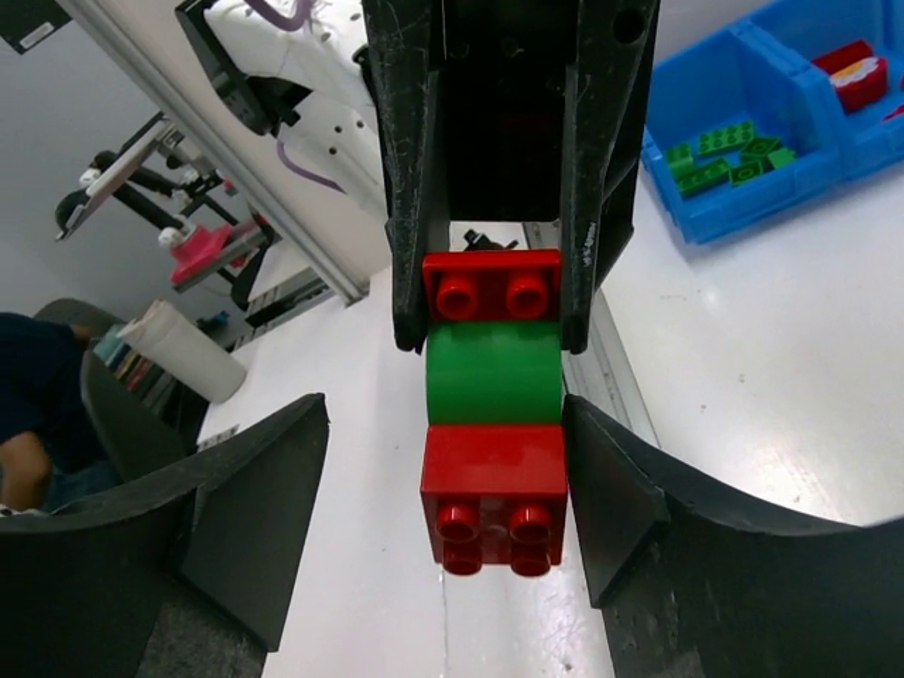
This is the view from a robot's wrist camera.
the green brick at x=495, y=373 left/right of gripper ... right
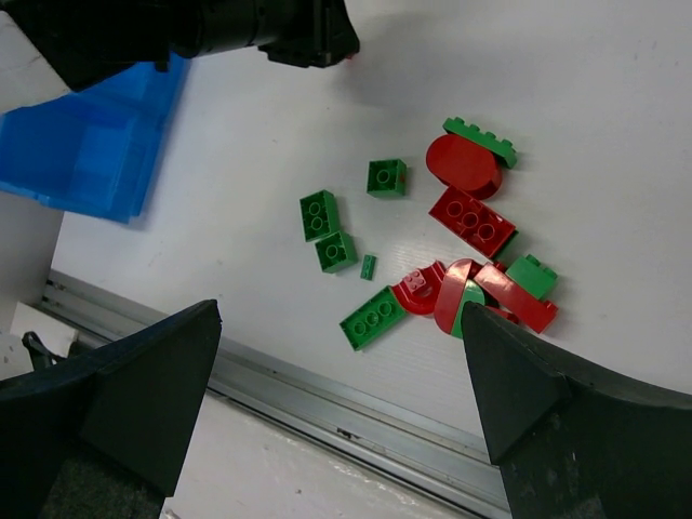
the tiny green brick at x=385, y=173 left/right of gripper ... right
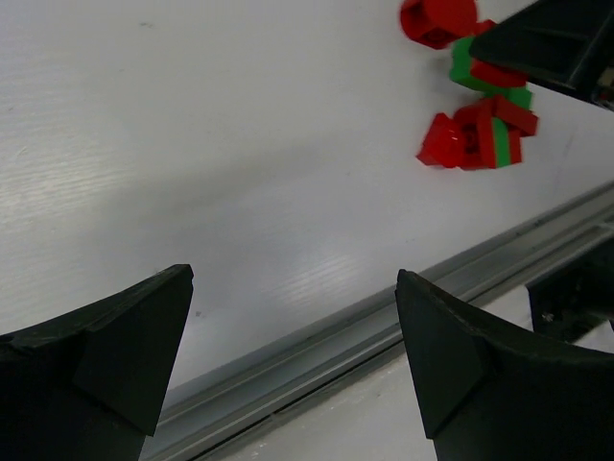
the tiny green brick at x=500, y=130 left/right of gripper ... right
